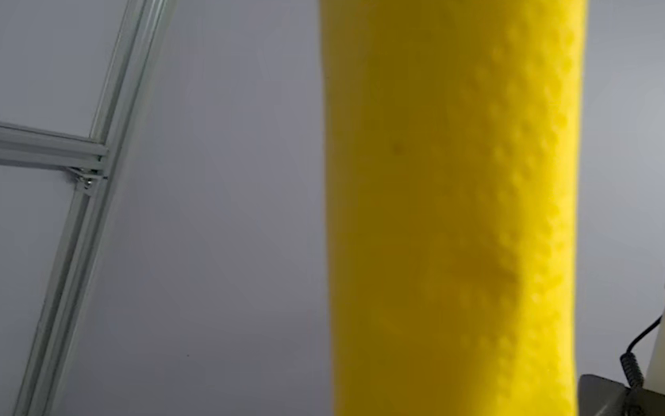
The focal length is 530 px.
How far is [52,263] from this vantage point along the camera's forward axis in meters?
0.814

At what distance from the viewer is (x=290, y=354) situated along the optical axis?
72.6cm

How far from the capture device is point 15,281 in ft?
2.519

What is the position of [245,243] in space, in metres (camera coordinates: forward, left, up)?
(0.754, 0.108, -0.048)

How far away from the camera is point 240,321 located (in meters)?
0.751

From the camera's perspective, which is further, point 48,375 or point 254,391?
point 48,375

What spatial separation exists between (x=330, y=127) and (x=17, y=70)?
715 millimetres

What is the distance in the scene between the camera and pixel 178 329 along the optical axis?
2.564 ft

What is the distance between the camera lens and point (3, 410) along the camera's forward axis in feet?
2.671

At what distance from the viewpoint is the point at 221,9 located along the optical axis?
30.58 inches

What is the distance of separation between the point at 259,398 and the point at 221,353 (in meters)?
0.077

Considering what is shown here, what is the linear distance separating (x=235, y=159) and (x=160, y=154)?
10.7cm

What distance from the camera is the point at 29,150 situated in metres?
0.709

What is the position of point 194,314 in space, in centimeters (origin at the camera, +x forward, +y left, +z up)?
(77.4, 18.1, -14.1)

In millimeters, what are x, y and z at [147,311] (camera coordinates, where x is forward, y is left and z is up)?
(797, 246, -139)

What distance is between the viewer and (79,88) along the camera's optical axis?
764mm

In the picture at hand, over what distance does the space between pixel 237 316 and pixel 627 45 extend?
0.588 m

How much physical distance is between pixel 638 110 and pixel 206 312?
607 millimetres

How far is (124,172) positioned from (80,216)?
0.080 metres
